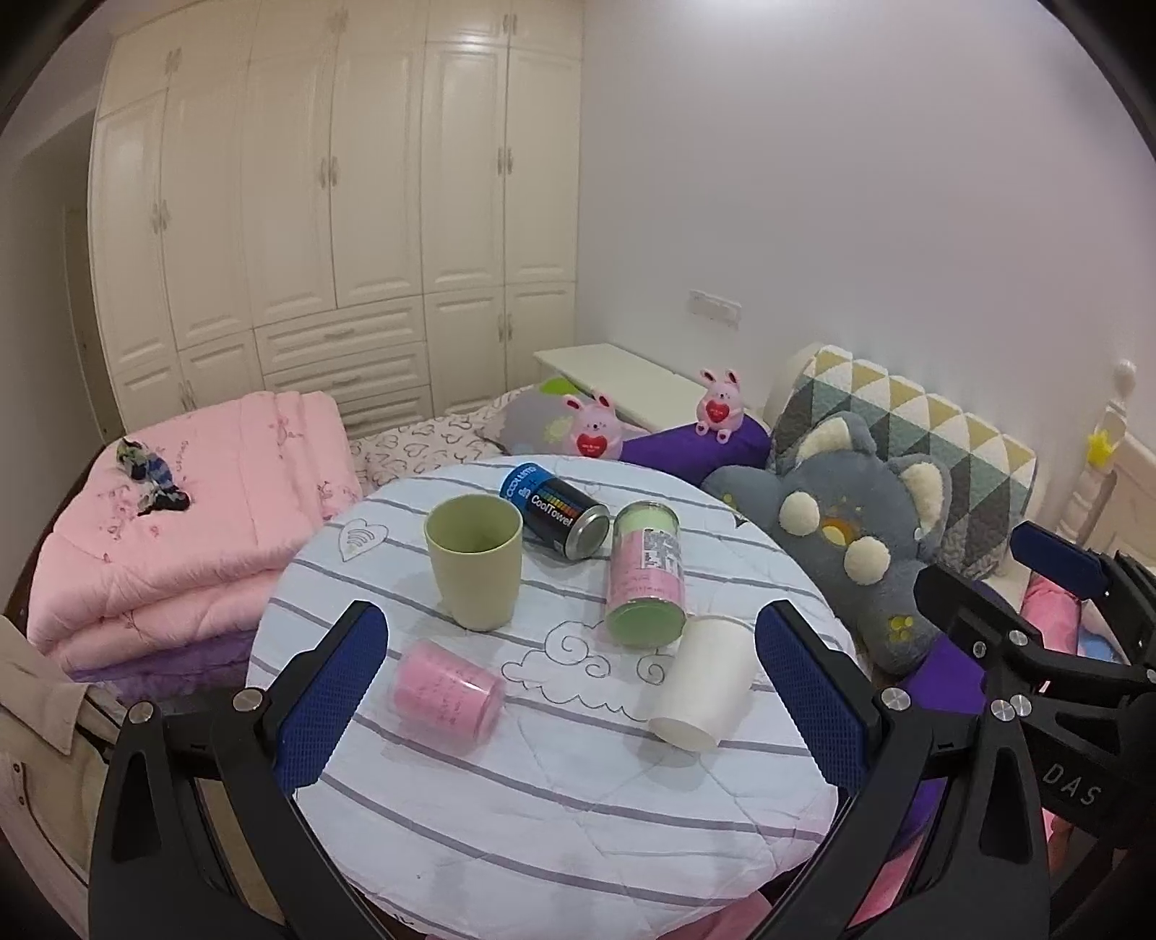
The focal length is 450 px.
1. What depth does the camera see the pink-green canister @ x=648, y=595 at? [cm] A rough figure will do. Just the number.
33
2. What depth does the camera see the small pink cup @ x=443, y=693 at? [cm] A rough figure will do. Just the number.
26
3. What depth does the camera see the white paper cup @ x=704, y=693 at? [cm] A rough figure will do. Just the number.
26
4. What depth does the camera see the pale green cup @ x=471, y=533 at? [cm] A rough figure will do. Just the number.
39
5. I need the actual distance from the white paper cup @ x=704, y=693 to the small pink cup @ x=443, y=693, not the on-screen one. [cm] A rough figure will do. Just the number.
17
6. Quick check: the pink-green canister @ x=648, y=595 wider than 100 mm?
no
